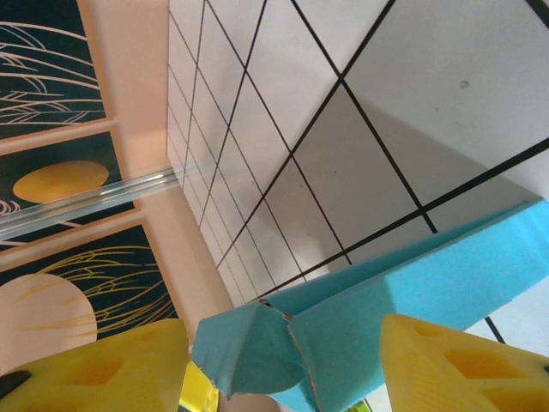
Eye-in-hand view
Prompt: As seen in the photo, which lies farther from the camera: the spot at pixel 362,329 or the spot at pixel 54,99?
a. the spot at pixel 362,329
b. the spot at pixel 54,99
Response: b.

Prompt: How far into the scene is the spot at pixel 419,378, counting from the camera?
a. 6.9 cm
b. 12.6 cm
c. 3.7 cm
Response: a.

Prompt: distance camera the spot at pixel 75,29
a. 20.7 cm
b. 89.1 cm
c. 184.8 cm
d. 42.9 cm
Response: d.

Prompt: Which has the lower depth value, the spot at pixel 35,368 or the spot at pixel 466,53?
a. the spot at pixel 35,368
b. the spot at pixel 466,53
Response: a.

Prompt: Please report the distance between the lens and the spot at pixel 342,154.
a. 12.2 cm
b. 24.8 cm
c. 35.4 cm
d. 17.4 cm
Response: b.

